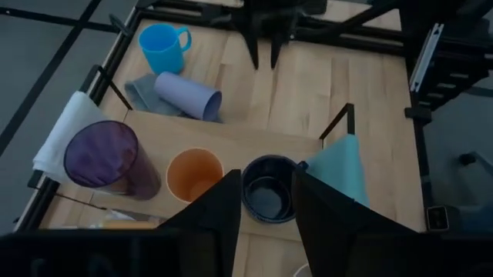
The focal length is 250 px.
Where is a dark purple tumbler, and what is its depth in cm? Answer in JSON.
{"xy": [106, 161], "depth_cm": 35.2}
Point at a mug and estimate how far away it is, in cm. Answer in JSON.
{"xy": [163, 60], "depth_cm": 55.3}
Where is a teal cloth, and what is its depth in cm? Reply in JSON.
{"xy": [334, 165], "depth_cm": 36.2}
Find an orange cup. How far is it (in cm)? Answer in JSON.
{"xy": [194, 171], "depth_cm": 39.8}
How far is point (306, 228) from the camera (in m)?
0.089
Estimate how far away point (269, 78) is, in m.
0.615
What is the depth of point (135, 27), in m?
0.664
